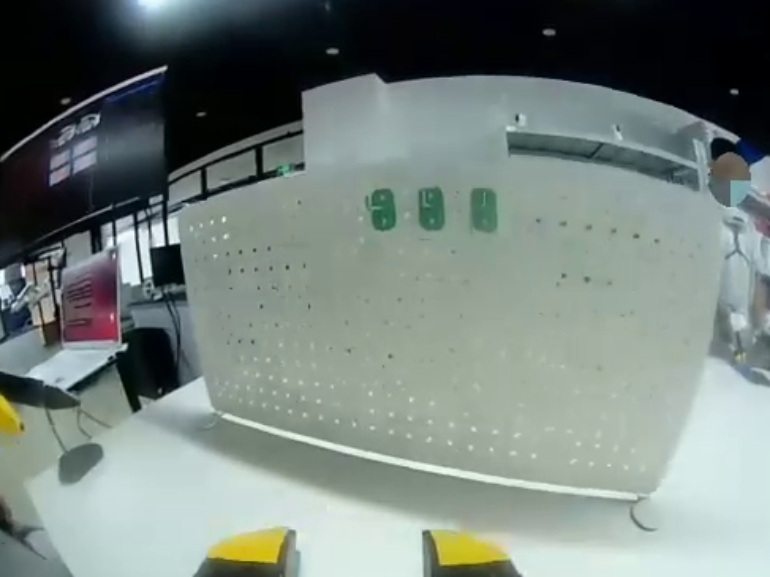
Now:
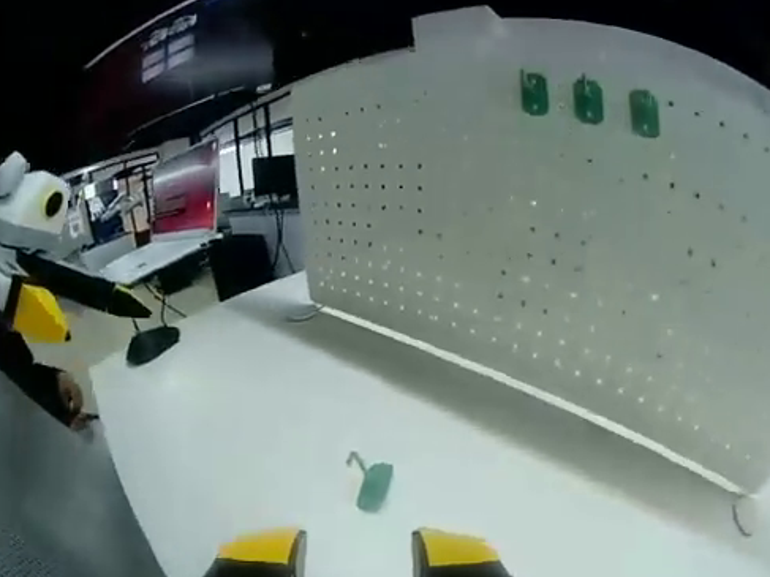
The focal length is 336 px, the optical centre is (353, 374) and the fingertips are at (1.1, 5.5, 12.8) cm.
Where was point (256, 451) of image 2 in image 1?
[191, 553]
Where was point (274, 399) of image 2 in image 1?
[196, 507]
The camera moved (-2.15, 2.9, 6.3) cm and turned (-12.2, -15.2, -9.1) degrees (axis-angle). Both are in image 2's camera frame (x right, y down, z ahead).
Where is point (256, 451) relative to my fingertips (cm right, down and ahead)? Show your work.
In image 1: (191, 553)
Lens distortion: too large to triangulate
Estimated depth: about 29.7 cm
Right of the camera: about -8.9 cm
Down from the camera: about 7.1 cm
Offset = (right, down, depth) - fingertips = (-8.9, 7.1, 29.7) - (1.1, 5.5, 12.8) = (-10.0, 1.6, 16.9) cm
Would the fingertips close on that exact spot? no
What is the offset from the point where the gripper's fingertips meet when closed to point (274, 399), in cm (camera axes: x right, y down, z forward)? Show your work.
In image 1: (196, 507)
Lens distortion: too large to triangulate
Estimated depth: about 36.1 cm
Right of the camera: about -8.7 cm
Down from the camera: about 2.7 cm
Offset = (right, down, depth) - fingertips = (-8.7, 2.7, 36.1) - (1.1, 5.5, 12.8) = (-9.8, -2.8, 23.3) cm
Would the fingertips close on that exact spot? no
